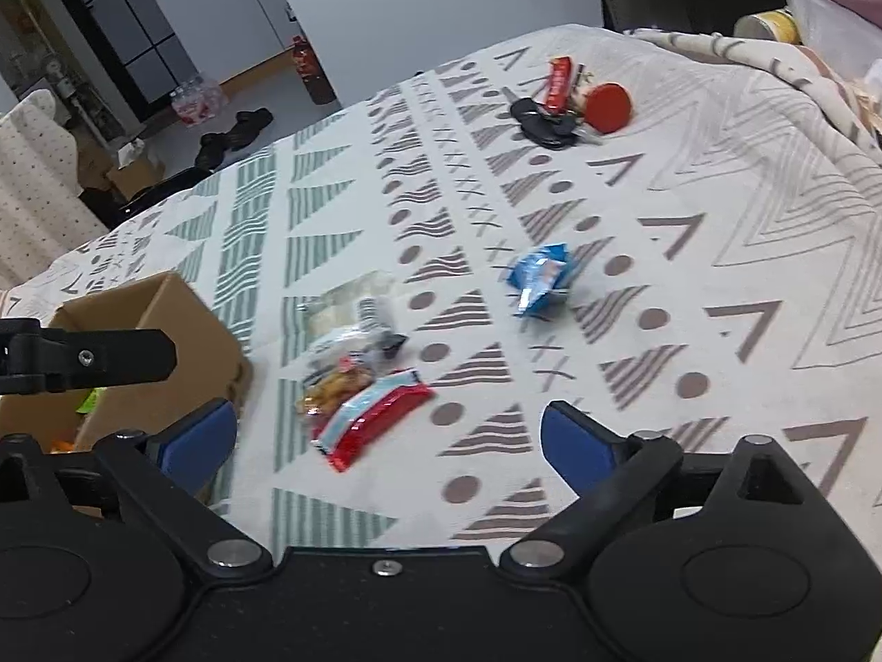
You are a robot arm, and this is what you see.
To sit at the horizontal centre of the frame, the red disc should move left.
Vertical direction in the photo, the blue packet to the orange snack bag at (335,379): down.
The red-and-blue bar, compared to the red disc, appears on the left side in the image.
